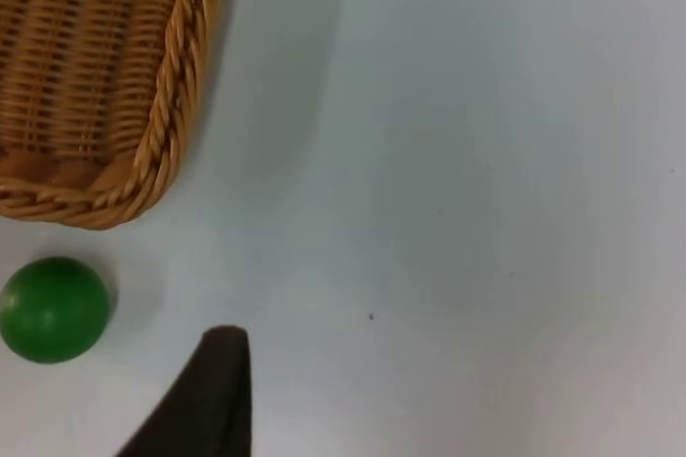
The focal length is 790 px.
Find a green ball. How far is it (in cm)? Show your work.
Position in the image: (54, 306)
Edges: (54, 258), (54, 362)
Apparent size = 362 - 258 = 104 px
Actual size ≈ 4.2 cm
Depth = focal length · actual size / apparent size = 790 · 4.2 / 104 = 31.9 cm
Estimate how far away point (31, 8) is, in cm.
37.4
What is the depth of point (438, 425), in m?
0.332
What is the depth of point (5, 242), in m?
0.362
